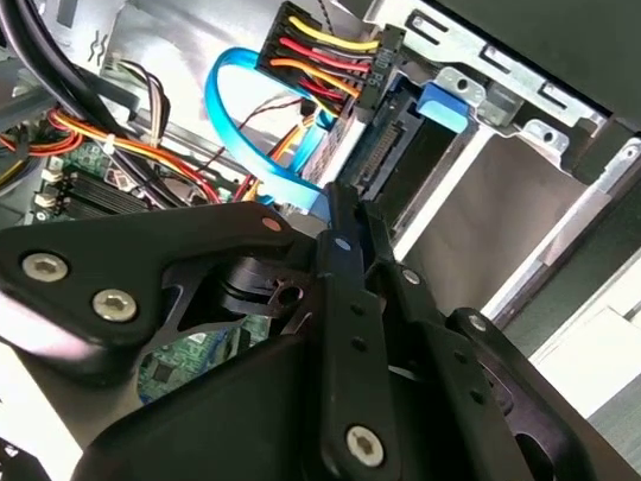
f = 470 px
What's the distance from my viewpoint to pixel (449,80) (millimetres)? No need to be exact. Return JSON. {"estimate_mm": 150}
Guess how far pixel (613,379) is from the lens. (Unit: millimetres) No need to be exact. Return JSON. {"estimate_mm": 426}
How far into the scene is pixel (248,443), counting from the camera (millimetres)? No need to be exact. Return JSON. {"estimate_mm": 65}
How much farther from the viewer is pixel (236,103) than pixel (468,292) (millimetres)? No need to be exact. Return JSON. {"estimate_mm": 70}
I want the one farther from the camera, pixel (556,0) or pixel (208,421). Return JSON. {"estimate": "pixel (556,0)"}
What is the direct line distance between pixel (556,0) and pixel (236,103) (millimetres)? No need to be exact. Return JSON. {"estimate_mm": 220}
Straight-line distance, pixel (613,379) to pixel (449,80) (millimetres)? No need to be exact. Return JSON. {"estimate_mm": 398}
